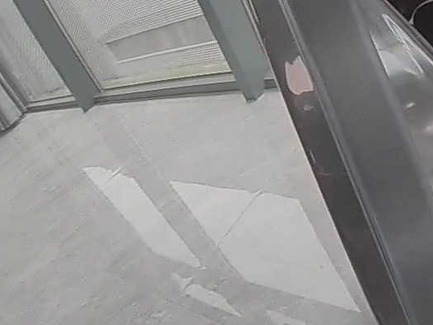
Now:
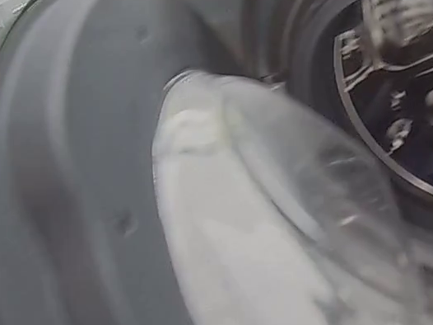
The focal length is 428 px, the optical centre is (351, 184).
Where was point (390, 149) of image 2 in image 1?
hidden
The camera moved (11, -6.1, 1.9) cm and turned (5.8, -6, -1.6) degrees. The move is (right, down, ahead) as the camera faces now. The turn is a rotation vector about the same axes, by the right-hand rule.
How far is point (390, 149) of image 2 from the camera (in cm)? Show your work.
Same point in image 1: hidden, so can't triangulate
Depth by eye ≈ 60.1 cm
